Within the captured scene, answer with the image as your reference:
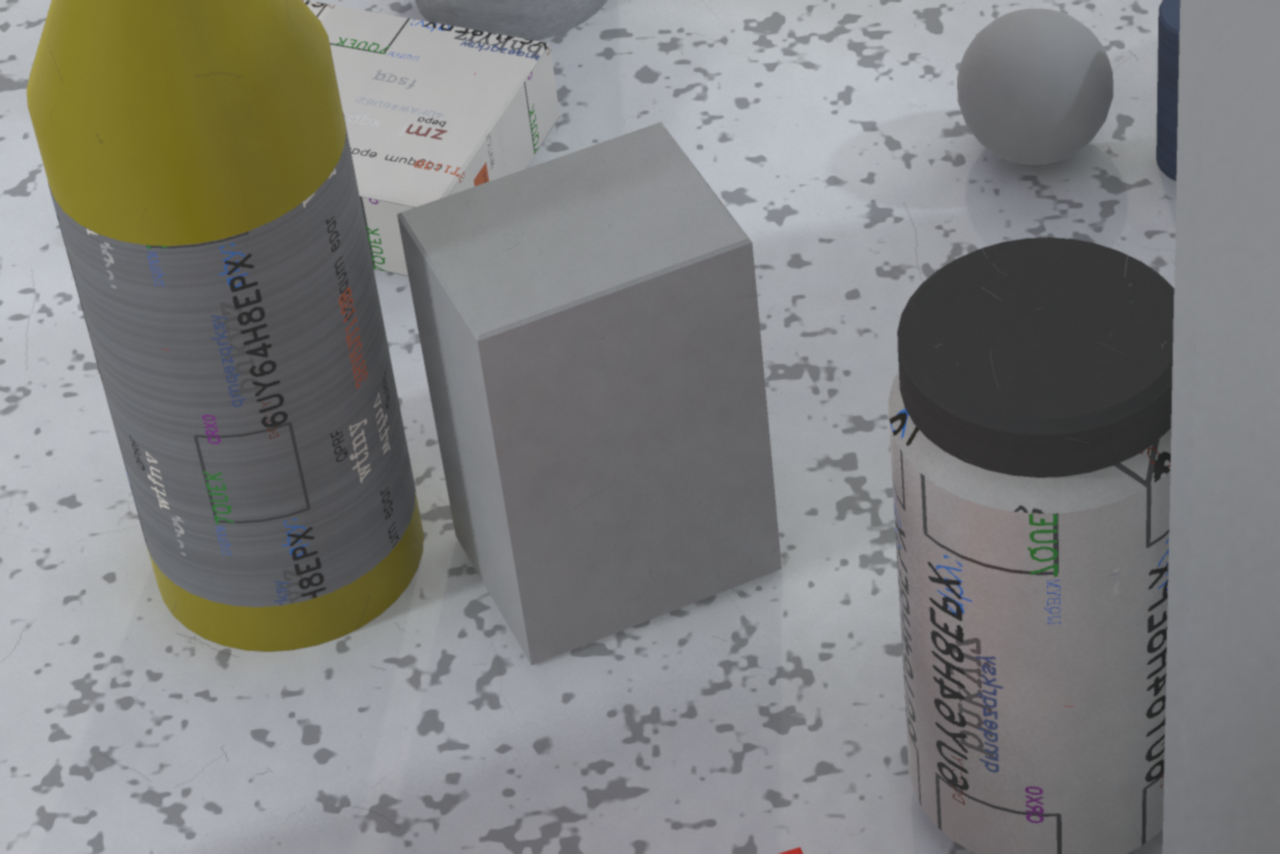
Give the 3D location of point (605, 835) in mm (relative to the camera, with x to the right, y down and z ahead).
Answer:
(-7, 87, 727)

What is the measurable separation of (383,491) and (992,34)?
0.683 ft

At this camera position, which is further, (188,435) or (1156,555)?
(188,435)

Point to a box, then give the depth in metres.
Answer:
(596, 388), 0.720 metres

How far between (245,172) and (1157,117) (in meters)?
0.28

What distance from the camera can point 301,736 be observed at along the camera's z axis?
0.76 m

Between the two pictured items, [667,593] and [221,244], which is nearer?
[221,244]

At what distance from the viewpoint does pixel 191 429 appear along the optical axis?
729mm

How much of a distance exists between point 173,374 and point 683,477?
114 mm

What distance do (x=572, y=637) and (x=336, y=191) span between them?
12.1cm

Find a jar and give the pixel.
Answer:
[1035, 545]

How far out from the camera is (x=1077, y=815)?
69.0 centimetres

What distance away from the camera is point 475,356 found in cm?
70.4

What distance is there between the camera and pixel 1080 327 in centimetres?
63.8

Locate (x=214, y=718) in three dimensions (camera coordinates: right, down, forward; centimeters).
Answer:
(-9.5, 6.5, 76.3)

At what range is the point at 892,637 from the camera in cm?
76.2

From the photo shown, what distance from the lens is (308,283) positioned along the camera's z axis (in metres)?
0.71

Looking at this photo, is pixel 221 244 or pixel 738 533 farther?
pixel 738 533

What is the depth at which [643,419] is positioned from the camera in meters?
0.73
